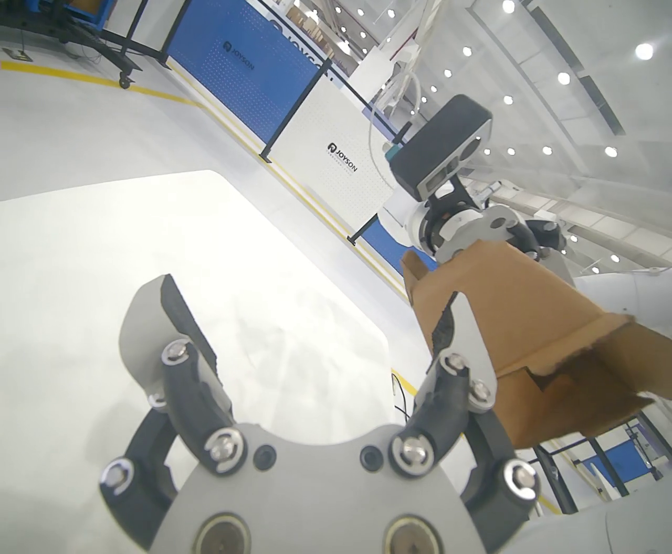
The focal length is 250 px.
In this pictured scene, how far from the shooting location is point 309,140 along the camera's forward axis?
276.9cm

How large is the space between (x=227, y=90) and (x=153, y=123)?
53.84 inches

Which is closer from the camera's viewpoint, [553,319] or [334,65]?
[553,319]

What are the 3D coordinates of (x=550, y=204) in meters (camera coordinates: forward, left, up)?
(4.888, -4.713, 1.571)

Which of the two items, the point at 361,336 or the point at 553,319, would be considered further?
the point at 361,336

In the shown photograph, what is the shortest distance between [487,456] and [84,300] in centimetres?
30.6

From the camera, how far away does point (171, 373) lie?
0.069m

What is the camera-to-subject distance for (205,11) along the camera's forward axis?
234.3cm

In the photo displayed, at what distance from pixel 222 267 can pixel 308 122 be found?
2860 millimetres

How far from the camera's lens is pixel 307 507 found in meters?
0.050

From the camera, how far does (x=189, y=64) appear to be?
2.623 meters

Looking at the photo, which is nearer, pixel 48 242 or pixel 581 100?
pixel 48 242

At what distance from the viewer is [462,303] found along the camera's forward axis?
0.109 metres

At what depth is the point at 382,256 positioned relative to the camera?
333.0cm

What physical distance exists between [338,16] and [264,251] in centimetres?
653.0

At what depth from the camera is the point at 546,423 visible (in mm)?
137

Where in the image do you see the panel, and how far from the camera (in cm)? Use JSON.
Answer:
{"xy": [325, 131], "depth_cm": 268.0}

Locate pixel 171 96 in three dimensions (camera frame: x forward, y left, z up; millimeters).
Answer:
(2264, 1412, 1749)
